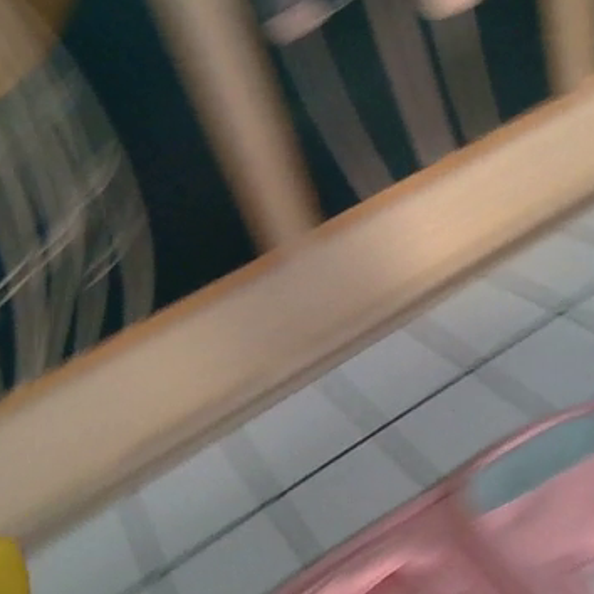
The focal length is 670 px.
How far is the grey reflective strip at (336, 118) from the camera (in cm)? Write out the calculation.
Real size: about 14.7 cm
Edge pixels: (298, 41), (373, 193)
Size in the image = sqrt((373 - 298)^2 + (193 - 41)^2) = 169 px
Depth = focal length * real size / size in the image = 670 * 14.7 / 169 = 58.3 cm
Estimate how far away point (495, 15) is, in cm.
60.3
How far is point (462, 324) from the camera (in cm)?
60.9
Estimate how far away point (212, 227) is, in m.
0.55
